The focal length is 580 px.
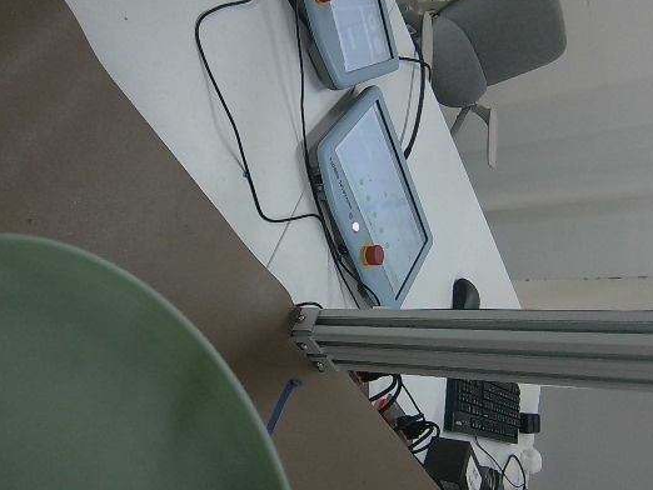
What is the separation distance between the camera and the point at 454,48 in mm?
1710

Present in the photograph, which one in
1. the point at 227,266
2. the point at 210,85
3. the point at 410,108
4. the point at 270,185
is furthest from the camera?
the point at 410,108

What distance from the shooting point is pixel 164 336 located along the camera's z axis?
19.3cm

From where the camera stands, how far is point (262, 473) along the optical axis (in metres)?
0.182

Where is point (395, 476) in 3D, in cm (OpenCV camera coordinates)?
(8.3, 27.8, 69.8)

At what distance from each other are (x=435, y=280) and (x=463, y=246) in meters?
0.173

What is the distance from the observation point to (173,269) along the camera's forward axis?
42.0 centimetres

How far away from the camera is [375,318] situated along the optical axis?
0.495 metres

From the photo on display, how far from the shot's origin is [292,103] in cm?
74.5

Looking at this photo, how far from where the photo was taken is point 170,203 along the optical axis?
42.2 centimetres

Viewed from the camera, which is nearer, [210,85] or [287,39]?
[210,85]

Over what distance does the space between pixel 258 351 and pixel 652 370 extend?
293 millimetres

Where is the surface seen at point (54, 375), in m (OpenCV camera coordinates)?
(-0.092, 0.044, 0.191)

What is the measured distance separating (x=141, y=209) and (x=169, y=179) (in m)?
0.035

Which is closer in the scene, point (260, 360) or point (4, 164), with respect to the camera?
point (4, 164)

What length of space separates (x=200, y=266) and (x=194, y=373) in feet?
0.853

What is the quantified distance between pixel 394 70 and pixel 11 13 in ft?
2.268

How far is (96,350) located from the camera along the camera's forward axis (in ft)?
0.635

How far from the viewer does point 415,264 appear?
0.957 m

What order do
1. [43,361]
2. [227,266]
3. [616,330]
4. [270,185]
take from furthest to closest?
[270,185] > [227,266] > [616,330] > [43,361]

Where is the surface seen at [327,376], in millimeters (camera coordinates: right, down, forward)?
(1, 133, 586)

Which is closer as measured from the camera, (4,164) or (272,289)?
(4,164)

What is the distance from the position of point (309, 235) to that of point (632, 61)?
82.82 inches
